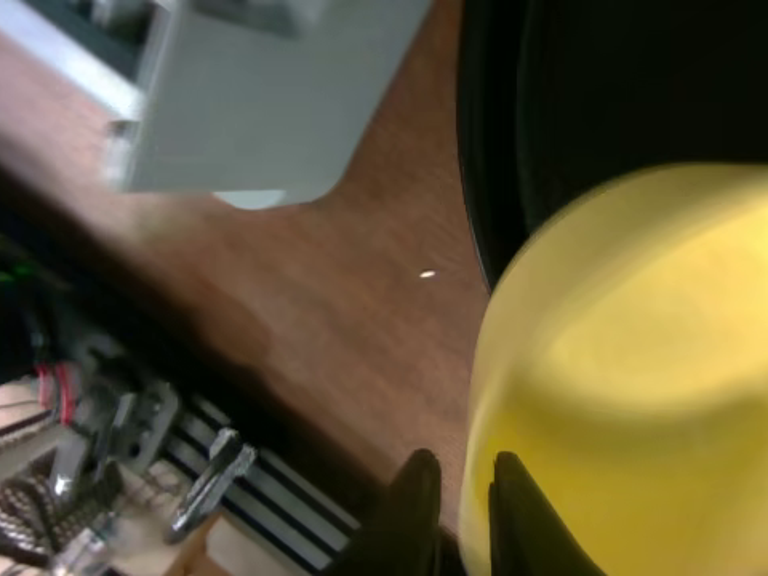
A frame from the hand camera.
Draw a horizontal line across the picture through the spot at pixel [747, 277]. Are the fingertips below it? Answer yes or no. yes
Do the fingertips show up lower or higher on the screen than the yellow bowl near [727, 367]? lower
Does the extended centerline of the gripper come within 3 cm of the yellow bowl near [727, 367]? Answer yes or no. no
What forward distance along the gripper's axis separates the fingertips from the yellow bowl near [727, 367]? 4.2 cm
